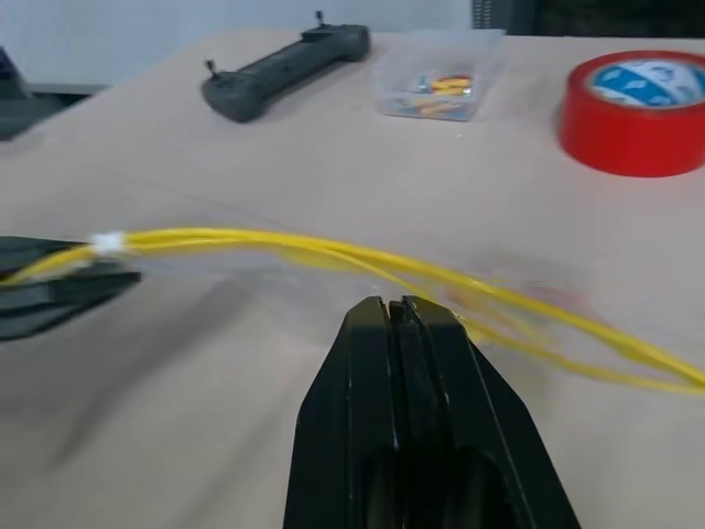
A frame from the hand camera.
How do pixel 496,96 and pixel 164,380 compare, which is closer to the camera? Tell me briefly.
I'd say pixel 164,380.
Who's farther from the camera here, pixel 289,51 or pixel 436,362? Tell me briefly.
Pixel 289,51 is further.
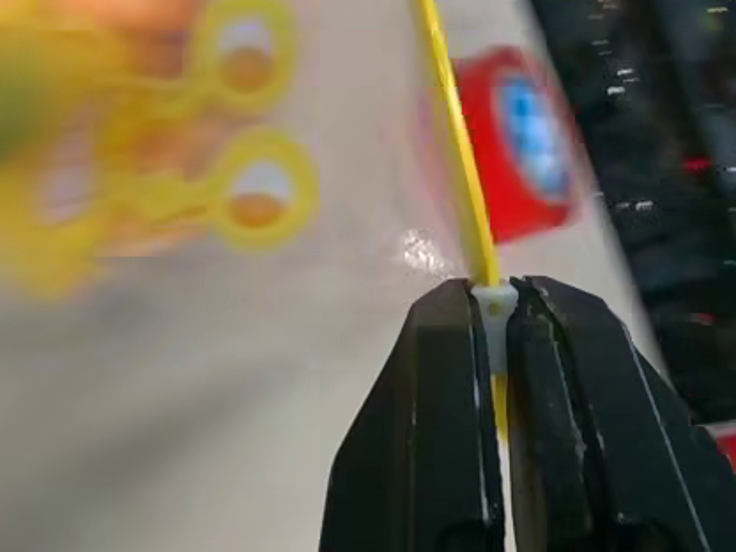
Who's farther from the camera here, pixel 625,384 or pixel 490,306? Tell me briefly.
Pixel 490,306 is further.
